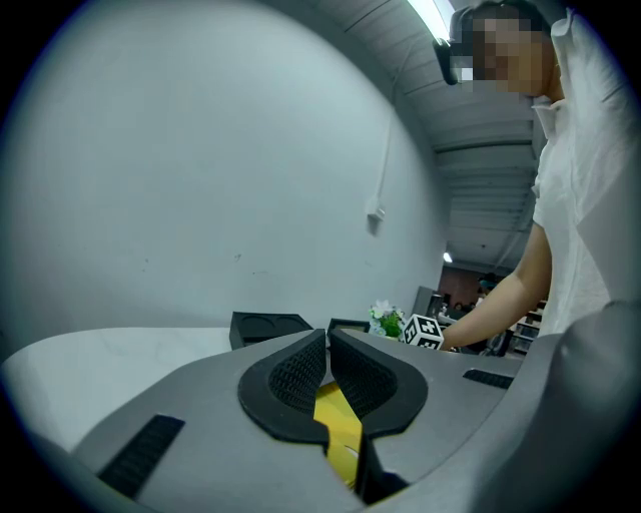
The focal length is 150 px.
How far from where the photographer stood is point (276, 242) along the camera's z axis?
0.466 meters

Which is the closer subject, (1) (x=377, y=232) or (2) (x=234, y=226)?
(2) (x=234, y=226)

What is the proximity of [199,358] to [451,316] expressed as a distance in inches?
167.90

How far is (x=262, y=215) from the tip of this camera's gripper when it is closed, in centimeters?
40.9

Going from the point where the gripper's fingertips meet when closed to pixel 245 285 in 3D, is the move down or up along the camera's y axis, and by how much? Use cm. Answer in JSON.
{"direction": "down", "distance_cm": 3.5}

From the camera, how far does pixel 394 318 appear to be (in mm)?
477

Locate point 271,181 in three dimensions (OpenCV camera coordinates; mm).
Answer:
(-160, -227, 424)

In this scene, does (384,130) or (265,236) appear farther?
(384,130)

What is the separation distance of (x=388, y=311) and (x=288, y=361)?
52.3 cm

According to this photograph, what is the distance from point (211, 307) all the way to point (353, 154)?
78.6 centimetres

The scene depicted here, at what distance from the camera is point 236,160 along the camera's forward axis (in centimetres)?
35.1

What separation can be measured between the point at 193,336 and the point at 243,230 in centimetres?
31.4

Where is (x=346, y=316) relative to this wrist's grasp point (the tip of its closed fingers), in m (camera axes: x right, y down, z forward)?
(0.101, 0.246, 0.609)

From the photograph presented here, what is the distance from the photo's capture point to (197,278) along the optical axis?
338 mm

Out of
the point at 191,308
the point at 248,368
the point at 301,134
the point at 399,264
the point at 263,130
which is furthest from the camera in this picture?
the point at 399,264

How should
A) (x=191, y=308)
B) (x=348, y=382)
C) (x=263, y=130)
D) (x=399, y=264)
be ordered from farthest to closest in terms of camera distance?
(x=399, y=264), (x=263, y=130), (x=191, y=308), (x=348, y=382)

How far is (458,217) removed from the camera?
235.3 cm

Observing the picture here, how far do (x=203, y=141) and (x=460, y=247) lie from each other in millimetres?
5282

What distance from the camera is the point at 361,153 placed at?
0.625 metres

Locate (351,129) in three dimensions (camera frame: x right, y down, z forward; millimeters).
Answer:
(122, -577, 569)

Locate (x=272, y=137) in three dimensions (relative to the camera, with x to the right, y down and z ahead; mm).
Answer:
(-162, -374, 395)

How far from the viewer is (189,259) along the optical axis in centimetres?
32.1

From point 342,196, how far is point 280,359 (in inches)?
24.15

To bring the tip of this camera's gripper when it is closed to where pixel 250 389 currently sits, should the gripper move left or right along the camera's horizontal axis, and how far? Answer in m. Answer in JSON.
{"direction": "left", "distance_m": 0.035}

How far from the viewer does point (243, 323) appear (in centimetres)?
31.9

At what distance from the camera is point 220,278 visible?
1.236 ft

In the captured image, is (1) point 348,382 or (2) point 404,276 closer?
(1) point 348,382
